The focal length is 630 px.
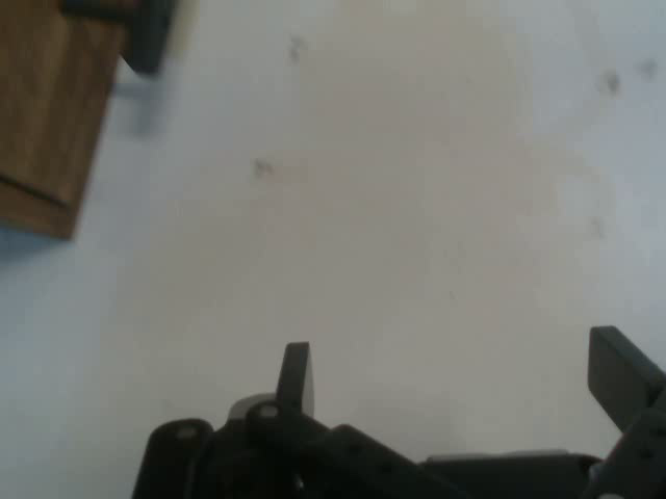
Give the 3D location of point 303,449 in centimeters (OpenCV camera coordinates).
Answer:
(-0.5, 3.6, 11.2)

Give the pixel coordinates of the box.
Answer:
(47, 115)

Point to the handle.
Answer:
(146,35)

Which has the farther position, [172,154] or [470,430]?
[172,154]

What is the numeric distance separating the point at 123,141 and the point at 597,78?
26.8 cm

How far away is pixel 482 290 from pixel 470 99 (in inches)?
4.23

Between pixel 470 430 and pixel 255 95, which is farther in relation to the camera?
pixel 255 95

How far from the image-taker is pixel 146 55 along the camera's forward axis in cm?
30.3

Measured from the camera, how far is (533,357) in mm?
324

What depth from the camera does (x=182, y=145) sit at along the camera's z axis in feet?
1.199

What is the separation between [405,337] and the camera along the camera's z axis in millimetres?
333

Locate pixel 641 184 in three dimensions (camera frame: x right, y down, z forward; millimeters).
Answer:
(161, -34, 332)

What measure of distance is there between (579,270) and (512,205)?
4.8 cm

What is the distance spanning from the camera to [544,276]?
33.0 centimetres

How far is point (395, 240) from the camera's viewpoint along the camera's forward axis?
1.123 feet

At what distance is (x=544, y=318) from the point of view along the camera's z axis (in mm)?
326

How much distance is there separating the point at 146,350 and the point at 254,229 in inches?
3.47

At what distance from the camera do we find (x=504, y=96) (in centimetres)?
35.0
